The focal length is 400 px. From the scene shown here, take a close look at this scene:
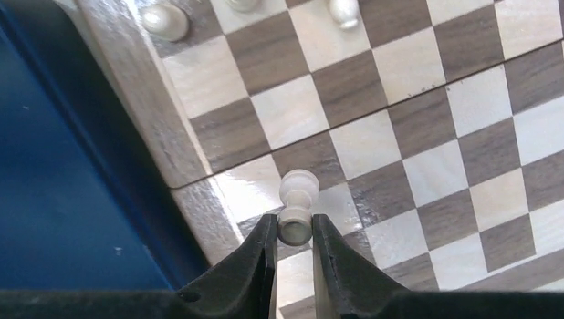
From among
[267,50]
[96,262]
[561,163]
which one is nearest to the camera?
[267,50]

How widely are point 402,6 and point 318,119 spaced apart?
0.064 metres

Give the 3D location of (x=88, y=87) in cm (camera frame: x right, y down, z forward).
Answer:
(-8.6, -3.2, 18.1)

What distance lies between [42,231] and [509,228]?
0.266 meters

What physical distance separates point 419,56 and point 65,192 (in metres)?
0.198

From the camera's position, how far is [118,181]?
170mm

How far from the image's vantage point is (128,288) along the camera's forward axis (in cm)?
23.9

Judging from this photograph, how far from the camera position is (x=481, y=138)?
0.202 meters

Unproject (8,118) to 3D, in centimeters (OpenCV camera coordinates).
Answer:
(-13.9, -2.1, 20.8)

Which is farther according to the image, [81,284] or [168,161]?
[81,284]

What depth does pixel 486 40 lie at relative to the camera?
18.8 centimetres

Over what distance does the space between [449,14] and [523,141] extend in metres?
0.079

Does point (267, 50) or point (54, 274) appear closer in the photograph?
point (267, 50)

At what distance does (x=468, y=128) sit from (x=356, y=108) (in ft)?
0.198

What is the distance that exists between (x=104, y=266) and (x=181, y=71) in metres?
0.129

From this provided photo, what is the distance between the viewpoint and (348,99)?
19.2 centimetres

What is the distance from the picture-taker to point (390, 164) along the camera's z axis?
203 millimetres

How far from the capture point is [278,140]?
0.196 metres

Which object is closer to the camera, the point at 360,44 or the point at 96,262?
the point at 360,44

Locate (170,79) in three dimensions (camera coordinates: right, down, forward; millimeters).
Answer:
(-51, -36, 185)

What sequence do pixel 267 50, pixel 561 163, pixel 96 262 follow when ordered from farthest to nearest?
pixel 96 262 → pixel 561 163 → pixel 267 50

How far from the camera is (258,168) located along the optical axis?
0.653 ft

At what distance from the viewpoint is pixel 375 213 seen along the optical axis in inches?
8.29
